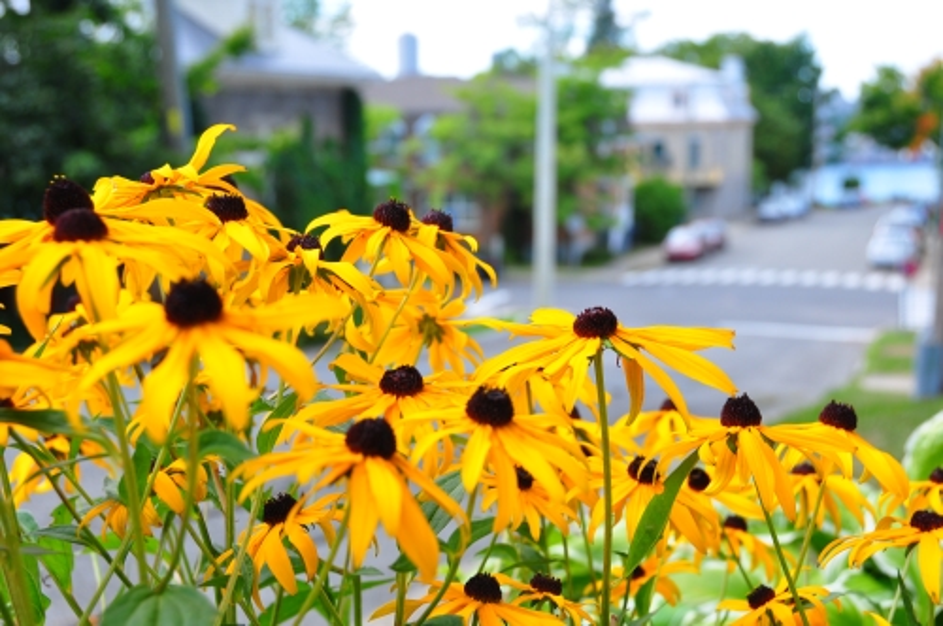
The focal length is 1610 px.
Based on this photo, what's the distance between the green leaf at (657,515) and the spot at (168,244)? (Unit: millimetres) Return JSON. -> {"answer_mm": 220}
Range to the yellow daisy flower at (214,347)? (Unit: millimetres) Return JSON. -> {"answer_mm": 618}
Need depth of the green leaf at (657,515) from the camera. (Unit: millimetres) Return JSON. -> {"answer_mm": 638}
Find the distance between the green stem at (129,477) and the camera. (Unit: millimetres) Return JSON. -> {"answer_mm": 618}
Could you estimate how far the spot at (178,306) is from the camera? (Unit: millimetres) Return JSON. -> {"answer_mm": 619}
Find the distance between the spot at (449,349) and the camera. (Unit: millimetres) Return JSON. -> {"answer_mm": 668}
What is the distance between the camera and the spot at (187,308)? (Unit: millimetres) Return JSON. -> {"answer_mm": 619}
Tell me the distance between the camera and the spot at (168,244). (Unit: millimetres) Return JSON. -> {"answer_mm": 628}
